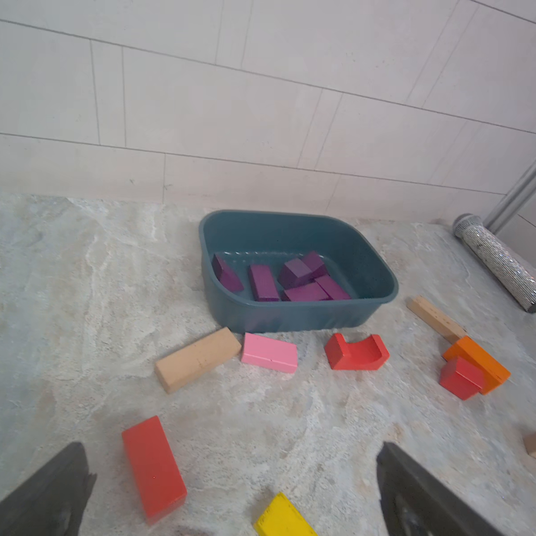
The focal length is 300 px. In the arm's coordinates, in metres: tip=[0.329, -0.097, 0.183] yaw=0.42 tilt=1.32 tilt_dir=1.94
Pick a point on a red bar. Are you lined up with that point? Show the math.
Red bar: at (153, 466)
Where the gripper would land if lowered straight down: below the image
Error right in the image: about -0.032 m
Error up in the image: about 0.041 m
Image right, in the arm's axes = (cos(yaw), sin(yaw)) = (cos(0.42), sin(0.42)) = (0.913, 0.408)
Image up, in the arm's axes = (-sin(yaw), cos(yaw)) = (-0.408, 0.913)
Move = error right * image right + error up * image up = -0.032 * (0.913, 0.408) + 0.041 * (-0.408, 0.913) = (-0.046, 0.024) m
Target = tip + move = (0.329, -0.097) + (-0.046, 0.024) = (0.283, -0.073) m
Distance to move = sqrt((-0.046)^2 + 0.024^2) = 0.052 m
Lined up (within 0.02 m)? 0.052 >= 0.02, so no
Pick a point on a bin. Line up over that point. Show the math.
Bin: at (299, 318)
Where the gripper would land if lowered straight down: below the image
Error right in the image: about 0.095 m
Error up in the image: about 0.178 m
Image right, in the arm's axes = (cos(yaw), sin(yaw)) = (cos(0.42), sin(0.42)) = (0.913, 0.408)
Image up, in the arm's axes = (-sin(yaw), cos(yaw)) = (-0.408, 0.913)
Move = error right * image right + error up * image up = 0.095 * (0.913, 0.408) + 0.178 * (-0.408, 0.913) = (0.014, 0.201) m
Target = tip + move = (0.329, -0.097) + (0.014, 0.201) = (0.343, 0.104) m
Distance to move = sqrt(0.014^2 + 0.201^2) = 0.201 m
Lined up before the move (within 0.02 m)? 0.201 >= 0.02, so no
